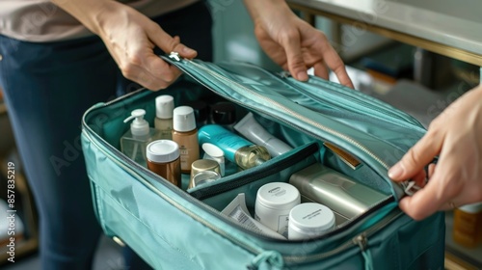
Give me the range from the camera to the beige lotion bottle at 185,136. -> Around 1.40 m.
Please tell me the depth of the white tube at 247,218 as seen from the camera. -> Around 1.26 m.
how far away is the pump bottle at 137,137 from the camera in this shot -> Around 1.44 m.
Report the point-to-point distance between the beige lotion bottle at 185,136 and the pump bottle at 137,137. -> Around 0.09 m.
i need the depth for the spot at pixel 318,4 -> Around 1.60 m.
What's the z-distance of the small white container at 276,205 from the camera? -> Around 1.24 m.
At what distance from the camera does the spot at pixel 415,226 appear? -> Around 1.20 m.
